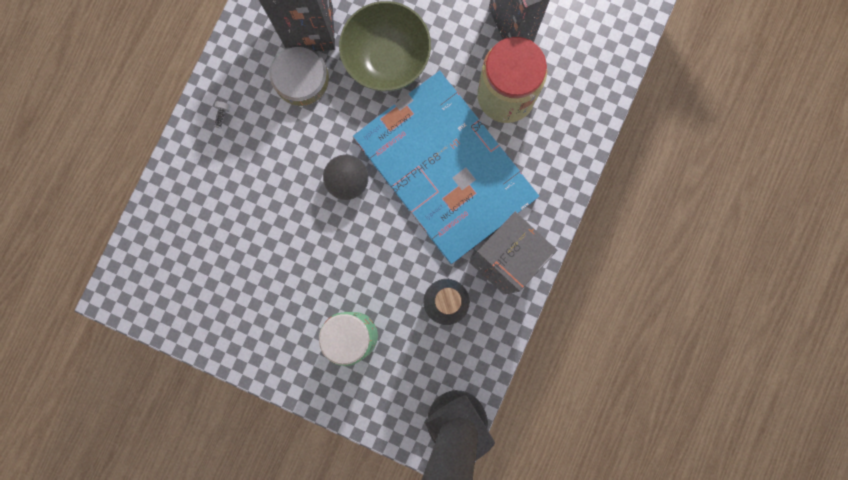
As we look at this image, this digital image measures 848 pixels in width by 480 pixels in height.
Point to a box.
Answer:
[513, 255]

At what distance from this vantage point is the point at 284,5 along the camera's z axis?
932 mm

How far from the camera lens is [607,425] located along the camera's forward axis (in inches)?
68.97

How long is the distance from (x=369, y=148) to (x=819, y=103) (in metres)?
1.340

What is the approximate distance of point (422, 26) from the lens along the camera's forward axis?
1058 millimetres

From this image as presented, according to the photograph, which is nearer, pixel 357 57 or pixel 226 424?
pixel 357 57

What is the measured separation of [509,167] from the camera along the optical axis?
1.062 meters

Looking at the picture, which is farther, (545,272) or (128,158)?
(128,158)

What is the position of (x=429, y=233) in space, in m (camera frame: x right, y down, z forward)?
(0.008, -0.010, 1.054)

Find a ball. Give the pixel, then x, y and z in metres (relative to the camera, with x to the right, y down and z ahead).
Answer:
[345,177], at (-0.111, -0.088, 1.015)

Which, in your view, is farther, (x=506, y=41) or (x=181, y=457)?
(x=181, y=457)

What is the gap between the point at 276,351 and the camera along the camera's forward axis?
1058 millimetres

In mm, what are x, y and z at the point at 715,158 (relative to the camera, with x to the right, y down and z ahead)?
(737, -206, 1812)

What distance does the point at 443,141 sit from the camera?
3.499 ft

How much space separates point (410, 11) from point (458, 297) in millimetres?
463

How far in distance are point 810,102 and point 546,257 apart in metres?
1.319

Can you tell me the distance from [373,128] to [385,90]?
0.061 meters

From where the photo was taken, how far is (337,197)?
1.039 meters

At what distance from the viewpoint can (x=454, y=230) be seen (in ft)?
3.457
